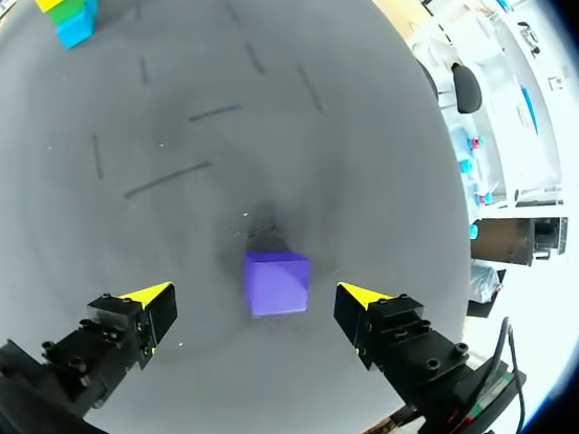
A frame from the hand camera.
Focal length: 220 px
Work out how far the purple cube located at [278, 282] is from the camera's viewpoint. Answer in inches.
4.3 in
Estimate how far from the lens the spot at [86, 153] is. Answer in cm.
10.0 cm
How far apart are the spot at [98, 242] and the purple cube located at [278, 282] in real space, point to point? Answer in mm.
120 mm
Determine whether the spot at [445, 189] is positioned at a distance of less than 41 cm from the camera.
Yep
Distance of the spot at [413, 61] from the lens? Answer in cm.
18.7 cm
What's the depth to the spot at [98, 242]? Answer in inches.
4.1 in
